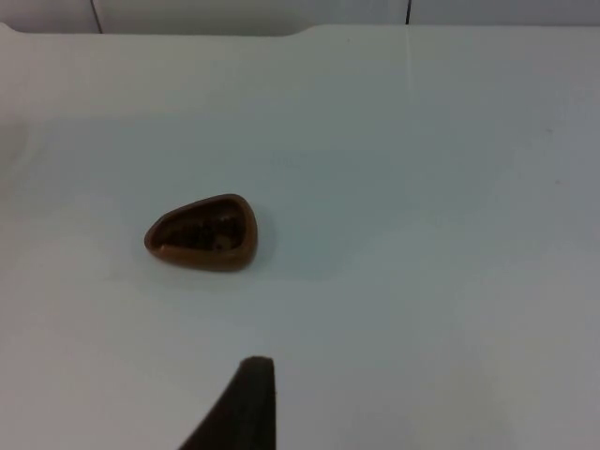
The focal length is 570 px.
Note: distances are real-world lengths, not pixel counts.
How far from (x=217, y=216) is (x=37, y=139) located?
236 mm

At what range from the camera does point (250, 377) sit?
0.347 ft

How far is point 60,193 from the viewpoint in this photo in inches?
21.53

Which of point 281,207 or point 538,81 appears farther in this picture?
point 538,81

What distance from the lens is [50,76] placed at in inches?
26.43

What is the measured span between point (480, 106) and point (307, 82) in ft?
0.633

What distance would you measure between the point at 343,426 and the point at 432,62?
0.458 metres

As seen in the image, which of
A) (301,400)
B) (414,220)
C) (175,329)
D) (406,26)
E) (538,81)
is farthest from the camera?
(406,26)

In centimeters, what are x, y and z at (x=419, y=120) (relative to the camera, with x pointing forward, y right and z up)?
(60.8, 12.8, 12.8)

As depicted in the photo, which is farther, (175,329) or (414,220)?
(414,220)

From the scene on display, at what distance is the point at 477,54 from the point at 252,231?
38.6cm

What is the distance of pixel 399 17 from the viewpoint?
0.726 meters

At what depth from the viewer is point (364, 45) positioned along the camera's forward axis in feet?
2.307

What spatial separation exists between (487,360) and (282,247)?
18.9cm

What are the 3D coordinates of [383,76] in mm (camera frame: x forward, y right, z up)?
(660, 98, 190)

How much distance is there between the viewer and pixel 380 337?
0.439 meters

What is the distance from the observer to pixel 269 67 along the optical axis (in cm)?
67.7

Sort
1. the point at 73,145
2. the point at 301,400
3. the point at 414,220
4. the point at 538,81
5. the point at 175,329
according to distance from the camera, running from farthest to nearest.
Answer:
1. the point at 538,81
2. the point at 73,145
3. the point at 414,220
4. the point at 175,329
5. the point at 301,400

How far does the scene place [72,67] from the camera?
2.242 ft

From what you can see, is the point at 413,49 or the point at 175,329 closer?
the point at 175,329

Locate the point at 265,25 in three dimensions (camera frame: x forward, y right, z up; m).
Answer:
(0.741, -0.043, 0.278)

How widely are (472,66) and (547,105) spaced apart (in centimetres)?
10.1

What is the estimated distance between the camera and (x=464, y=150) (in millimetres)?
576
